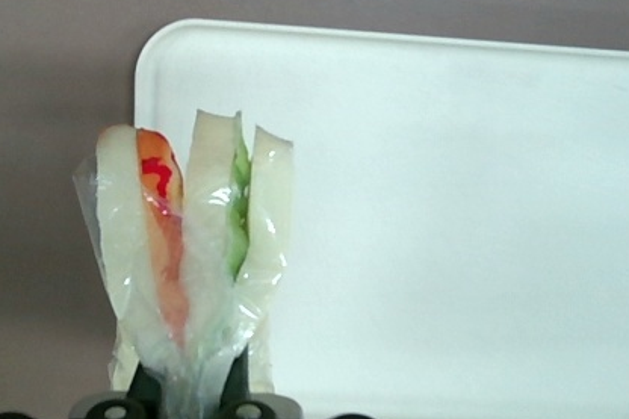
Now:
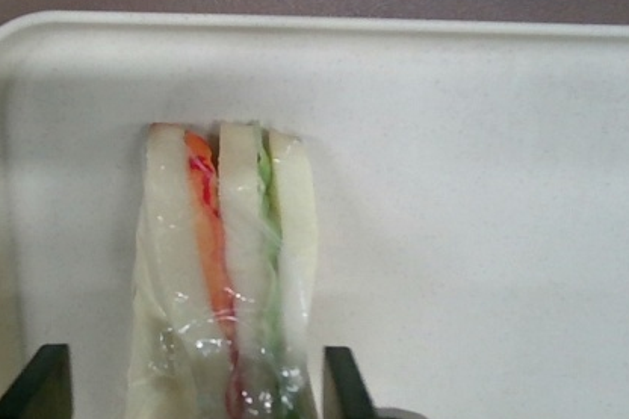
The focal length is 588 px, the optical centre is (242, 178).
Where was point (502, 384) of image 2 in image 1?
[427, 244]
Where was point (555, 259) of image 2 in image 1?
[459, 171]
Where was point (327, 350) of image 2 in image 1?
on the gripper
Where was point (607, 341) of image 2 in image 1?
[487, 220]
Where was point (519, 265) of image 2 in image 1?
[438, 173]
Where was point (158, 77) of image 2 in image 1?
[244, 56]
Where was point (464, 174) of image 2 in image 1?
[410, 119]
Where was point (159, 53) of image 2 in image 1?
[246, 43]
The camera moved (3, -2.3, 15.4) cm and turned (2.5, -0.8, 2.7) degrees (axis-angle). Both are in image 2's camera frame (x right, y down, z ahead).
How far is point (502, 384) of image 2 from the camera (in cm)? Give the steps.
In image 1: (427, 244)
Lens distortion: small
Corrected for the turn = (427, 244) rotated by (-2.5, 0.8, -2.7) degrees = (441, 261)
Disparity in y = 261 - 384 = -123 px
Pixels from centre = 261 - 178 = 83 px
Depth = (focal length × move down - pixels from centre × move ahead) / disparity = (588 × (-2.3) - 83 × 15.4) / (-123) = (-1352.4 - 1278.2) / (-123) = -2630.6 / (-123) = 21.4 cm
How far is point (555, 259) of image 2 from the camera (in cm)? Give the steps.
In image 1: (459, 171)
Lens distortion: small
Corrected for the turn = (459, 171) rotated by (-2.5, 0.8, -2.7) degrees = (468, 186)
Disparity in x = 468 - 555 = -87 px
Pixels from centre = 468 - 242 = 226 px
Depth = (focal length × move right - pixels from centre × move ahead) / disparity = (588 × 3 - 226 × 15.4) / (-87) = (1764 - 3480.4) / (-87) = -1716.4 / (-87) = 19.7 cm
